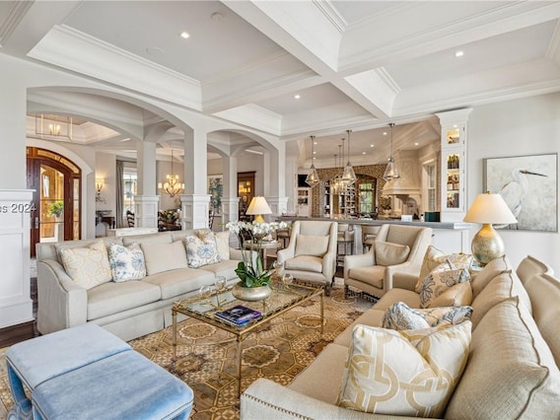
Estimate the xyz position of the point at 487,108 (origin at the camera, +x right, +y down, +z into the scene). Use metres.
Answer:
(3.13, -1.52, 4.78)

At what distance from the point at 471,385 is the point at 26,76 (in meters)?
4.56

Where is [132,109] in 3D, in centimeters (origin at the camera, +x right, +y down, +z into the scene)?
(-274, -186, 578)

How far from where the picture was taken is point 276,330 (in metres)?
3.12

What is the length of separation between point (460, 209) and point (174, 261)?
4.38 m

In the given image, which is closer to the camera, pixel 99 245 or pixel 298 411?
pixel 298 411

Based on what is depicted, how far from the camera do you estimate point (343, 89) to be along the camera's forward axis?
4190 millimetres

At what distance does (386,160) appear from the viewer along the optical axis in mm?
10920

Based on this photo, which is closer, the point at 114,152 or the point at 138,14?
the point at 138,14

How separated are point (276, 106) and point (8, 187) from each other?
437cm

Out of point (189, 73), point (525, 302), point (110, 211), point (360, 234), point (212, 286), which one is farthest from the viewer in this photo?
point (110, 211)

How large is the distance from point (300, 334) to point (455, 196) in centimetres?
360

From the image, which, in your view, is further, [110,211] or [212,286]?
[110,211]

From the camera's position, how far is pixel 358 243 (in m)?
6.11

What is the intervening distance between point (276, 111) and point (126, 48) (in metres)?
3.19

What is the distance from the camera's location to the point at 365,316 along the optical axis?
231cm

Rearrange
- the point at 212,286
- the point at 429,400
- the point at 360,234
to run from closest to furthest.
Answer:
the point at 429,400, the point at 212,286, the point at 360,234

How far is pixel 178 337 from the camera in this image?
2.96m

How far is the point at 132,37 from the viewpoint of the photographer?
139 inches

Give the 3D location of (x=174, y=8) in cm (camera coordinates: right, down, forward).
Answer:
(-101, -191, 296)

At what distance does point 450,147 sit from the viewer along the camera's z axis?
16.6 ft

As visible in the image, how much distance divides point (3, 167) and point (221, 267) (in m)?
2.52

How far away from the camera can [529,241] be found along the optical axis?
180 inches
